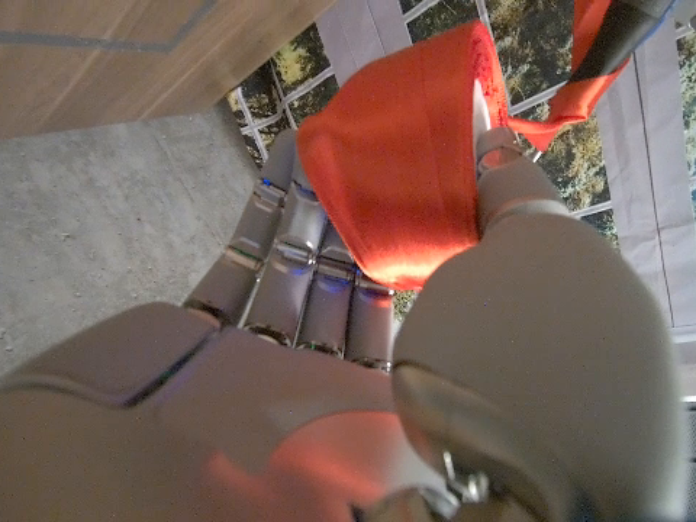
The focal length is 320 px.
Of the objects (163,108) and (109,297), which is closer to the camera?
(109,297)

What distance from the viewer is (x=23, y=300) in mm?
458

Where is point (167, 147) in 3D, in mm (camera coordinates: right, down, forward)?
(-363, -212, 687)

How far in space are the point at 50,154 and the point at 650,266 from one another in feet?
3.279

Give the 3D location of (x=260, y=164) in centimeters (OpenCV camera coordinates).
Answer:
(-20.4, -20.9, 78.6)

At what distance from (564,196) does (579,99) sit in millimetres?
385

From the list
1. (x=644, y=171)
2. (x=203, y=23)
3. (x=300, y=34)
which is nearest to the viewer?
(x=203, y=23)

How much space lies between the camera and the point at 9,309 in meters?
0.444

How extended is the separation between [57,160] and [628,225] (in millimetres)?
934

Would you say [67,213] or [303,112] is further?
[303,112]

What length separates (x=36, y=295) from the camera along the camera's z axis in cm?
46.9

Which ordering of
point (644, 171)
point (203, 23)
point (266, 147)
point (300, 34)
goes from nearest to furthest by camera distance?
point (203, 23)
point (644, 171)
point (300, 34)
point (266, 147)

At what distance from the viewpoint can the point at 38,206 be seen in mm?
496

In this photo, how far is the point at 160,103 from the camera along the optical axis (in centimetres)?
62.0

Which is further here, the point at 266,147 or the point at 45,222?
the point at 266,147

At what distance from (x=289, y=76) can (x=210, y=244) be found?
361mm

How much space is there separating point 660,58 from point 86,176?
34.79 inches

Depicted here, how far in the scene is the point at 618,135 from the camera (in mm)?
492

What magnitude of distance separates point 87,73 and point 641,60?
75.0 cm

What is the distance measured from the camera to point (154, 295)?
59.3cm

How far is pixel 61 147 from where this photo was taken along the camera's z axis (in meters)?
0.538

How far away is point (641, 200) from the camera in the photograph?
1.678 ft

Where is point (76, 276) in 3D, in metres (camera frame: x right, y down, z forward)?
(-0.405, 0.022, 0.510)
